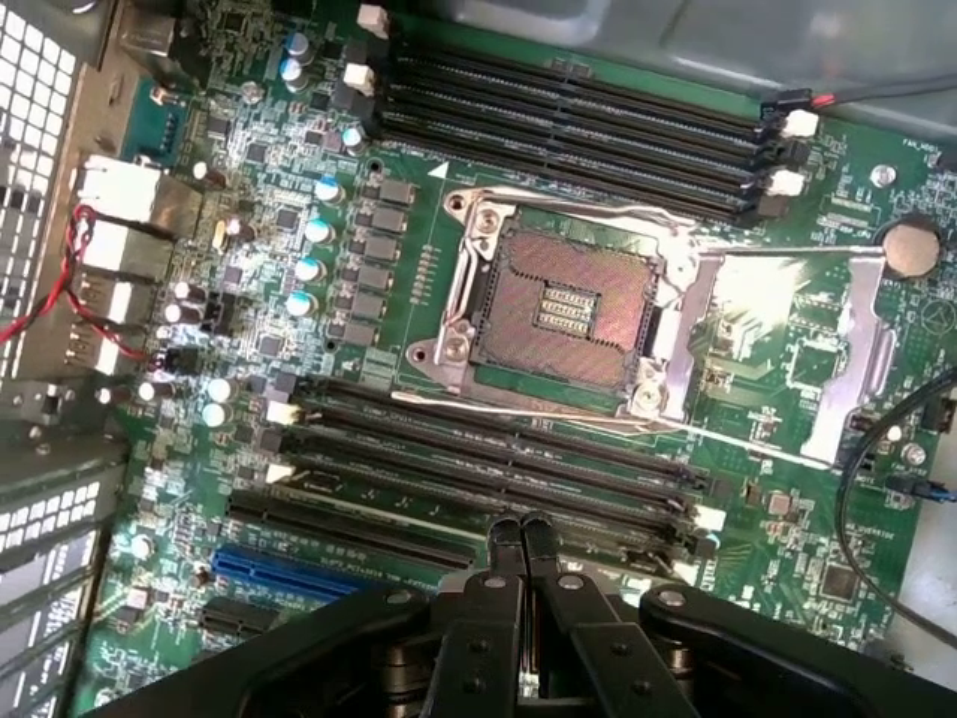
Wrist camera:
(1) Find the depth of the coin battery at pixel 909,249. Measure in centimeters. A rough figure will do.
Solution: 20
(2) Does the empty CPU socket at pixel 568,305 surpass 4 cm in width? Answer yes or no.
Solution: yes
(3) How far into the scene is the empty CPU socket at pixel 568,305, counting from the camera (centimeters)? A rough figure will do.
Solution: 21
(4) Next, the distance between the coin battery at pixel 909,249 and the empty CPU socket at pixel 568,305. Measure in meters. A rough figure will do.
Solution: 0.12
